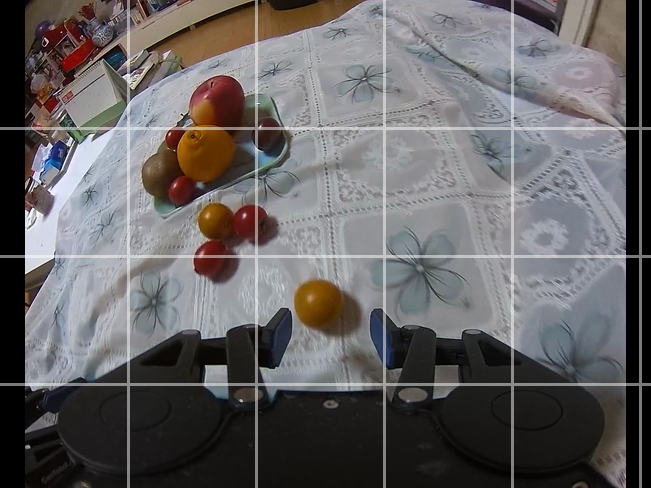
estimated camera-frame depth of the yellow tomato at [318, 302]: 7.7in.
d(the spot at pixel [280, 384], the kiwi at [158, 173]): 10.7in.
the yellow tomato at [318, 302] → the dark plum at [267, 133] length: 8.0in.
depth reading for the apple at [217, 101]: 11.0in.
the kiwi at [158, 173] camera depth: 11.2in.
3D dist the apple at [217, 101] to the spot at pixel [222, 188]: 4.2in.
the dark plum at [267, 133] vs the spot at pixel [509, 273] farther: The dark plum at [267, 133].
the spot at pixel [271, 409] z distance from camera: 2.1in.
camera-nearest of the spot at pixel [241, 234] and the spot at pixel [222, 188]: The spot at pixel [241, 234].
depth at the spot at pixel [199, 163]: 10.6in.
